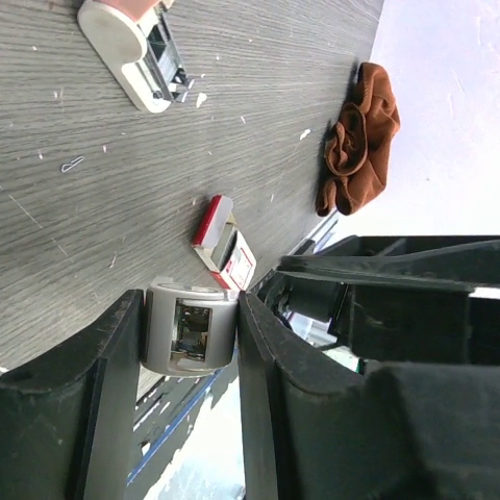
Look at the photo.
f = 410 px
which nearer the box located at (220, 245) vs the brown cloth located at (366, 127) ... The box
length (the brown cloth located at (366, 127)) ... 0.199 m
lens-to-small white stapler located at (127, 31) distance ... 0.138 m
